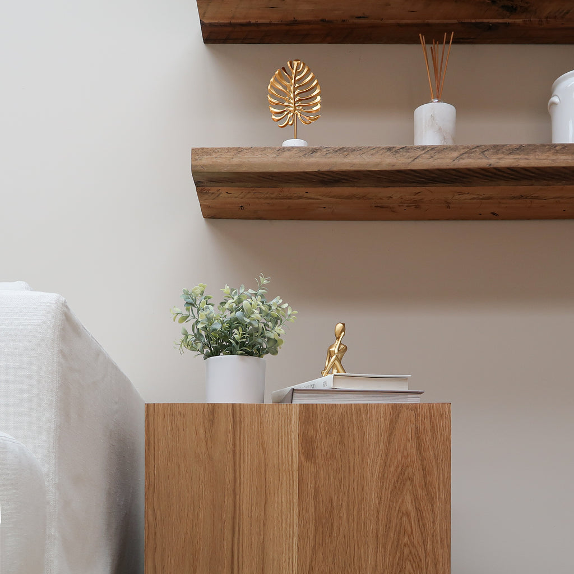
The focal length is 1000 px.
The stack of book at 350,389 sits 173 centimetres from the camera.
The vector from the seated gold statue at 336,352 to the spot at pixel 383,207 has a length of 42 centimetres.
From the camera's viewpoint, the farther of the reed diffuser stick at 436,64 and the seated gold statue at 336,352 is the reed diffuser stick.
